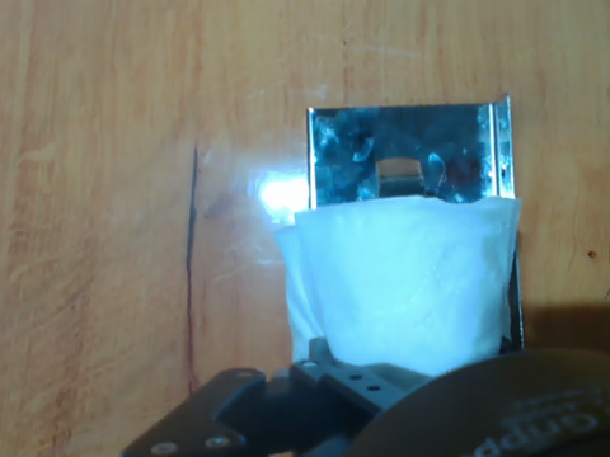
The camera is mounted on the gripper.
**Question:** Where along the depth axis is pixel (277, 304), counting from the camera? I need it in centimeters. No need to be exact. Answer in JSON.
**Answer:** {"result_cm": 31}

**Question:** Please tell me the depth of pixel (22, 384) as seen from the camera. I need it in centimeters. No need to be exact. Answer in JSON.
**Answer:** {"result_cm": 32}

**Question:** Work out how far pixel (29, 166) is from pixel (92, 19). I need it in centimeters. No need to be exact. Answer in JSON.
**Answer:** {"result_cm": 9}

